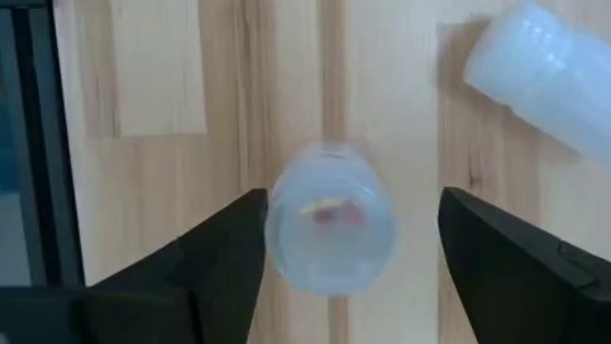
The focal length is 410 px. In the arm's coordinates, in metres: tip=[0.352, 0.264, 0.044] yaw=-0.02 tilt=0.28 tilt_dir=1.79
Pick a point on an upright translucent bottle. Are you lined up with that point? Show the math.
Upright translucent bottle: pixel (332, 234)
Where the gripper would land: (355, 206)
Offset right in the image ≈ -0.006 m
Offset up in the image ≈ -0.005 m
Image right, in the arm's axes = (cos(yaw), sin(yaw)) = (cos(-0.02), sin(-0.02)) = (1.000, -0.020)
Image up, in the arm's axes = (-sin(yaw), cos(yaw)) = (0.020, 1.000)
Move = offset right * image right + offset up * image up = -0.006 * (1.000, -0.020) + (-0.005) * (0.020, 1.000) = (-0.006, -0.005) m
Goal = tip + move = (0.352, 0.264) + (-0.006, -0.005) = (0.346, 0.259) m
Length of the move = sqrt((-0.006)^2 + (-0.005)^2) = 0.008 m
Lined up (within 0.02 m)? 0.008 < 0.02, so yes
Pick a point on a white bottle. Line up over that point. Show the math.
White bottle: pixel (578, 85)
Where the gripper would land: (355, 206)
Offset right in the image ≈ 0.067 m
Offset up in the image ≈ 0.032 m
Image right, in the arm's axes = (cos(yaw), sin(yaw)) = (cos(-0.02), sin(-0.02)) = (1.000, -0.020)
Image up, in the arm's axes = (-sin(yaw), cos(yaw)) = (0.020, 1.000)
Move = offset right * image right + offset up * image up = 0.067 * (1.000, -0.020) + 0.032 * (0.020, 1.000) = (0.068, 0.031) m
Goal = tip + move = (0.352, 0.264) + (0.068, 0.031) = (0.420, 0.295) m
Length of the move = sqrt(0.068^2 + 0.031^2) = 0.075 m
Lined up before moving (within 0.02 m)? 0.075 >= 0.02, so no
